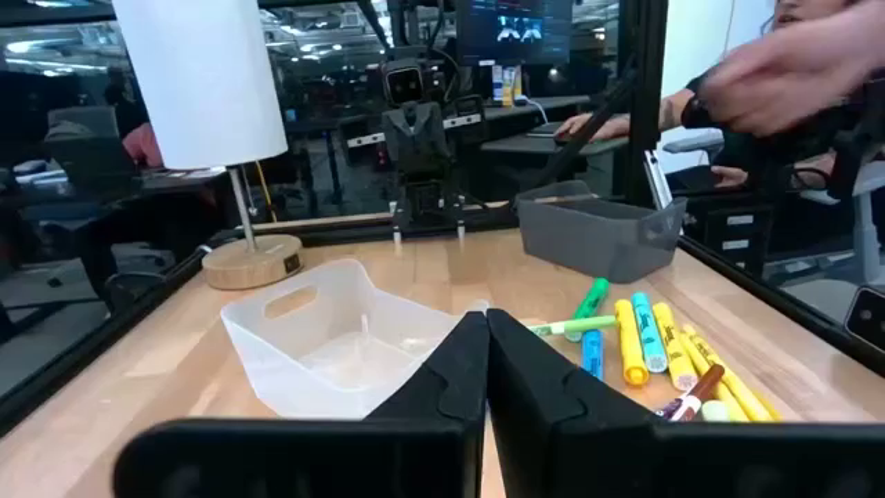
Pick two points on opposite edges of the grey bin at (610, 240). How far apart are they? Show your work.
Physical span ≈ 20.4 cm
Opposite edges: (519, 219), (675, 245)
Span in the image = √((675 − 519)² + (245 − 219)²) = 158 px
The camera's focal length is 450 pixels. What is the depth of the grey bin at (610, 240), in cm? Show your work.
Distance = focal length × physical span / span in the image = 450 × 20.4 / 158 = 58.1 cm
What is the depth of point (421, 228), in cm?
75.0
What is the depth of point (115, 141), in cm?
182.1
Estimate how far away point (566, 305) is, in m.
0.510
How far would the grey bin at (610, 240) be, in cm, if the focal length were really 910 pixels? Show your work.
Distance = focal length × physical span / span in the image = 910 × 20.4 / 158 = 117.5 cm
